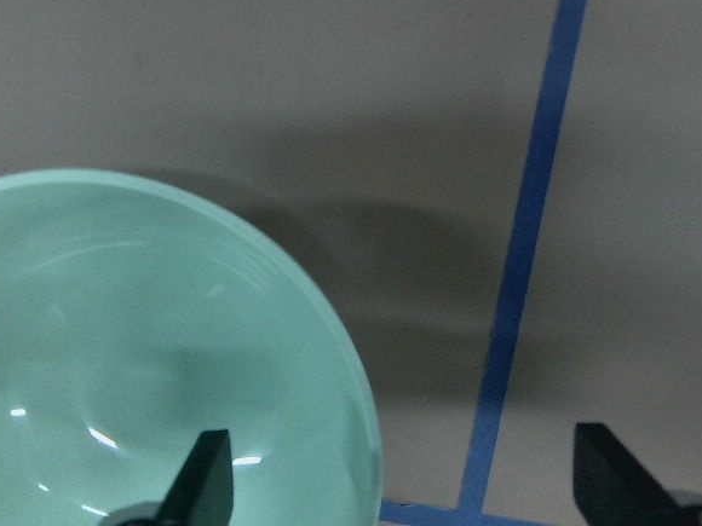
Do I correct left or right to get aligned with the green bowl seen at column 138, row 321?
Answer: left
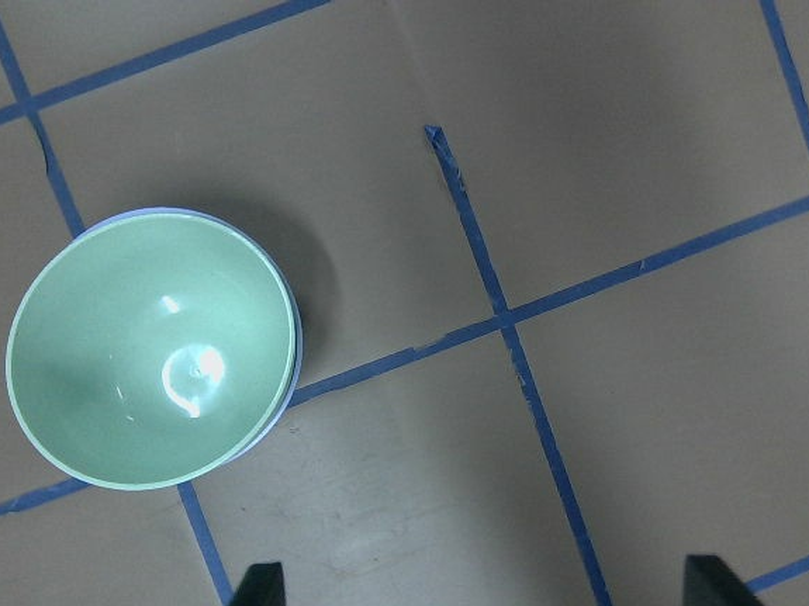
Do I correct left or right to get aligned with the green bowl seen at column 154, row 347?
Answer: left
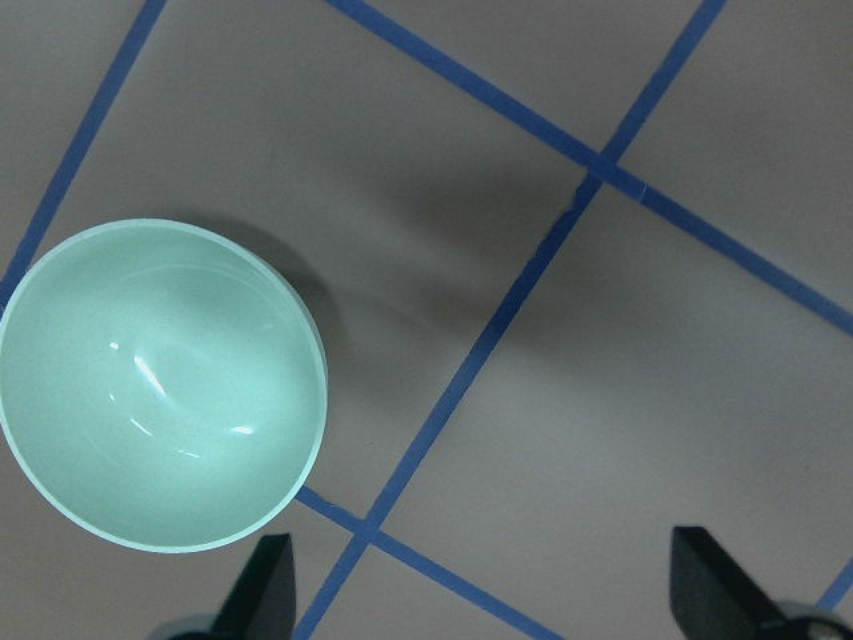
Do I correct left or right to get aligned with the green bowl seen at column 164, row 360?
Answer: left
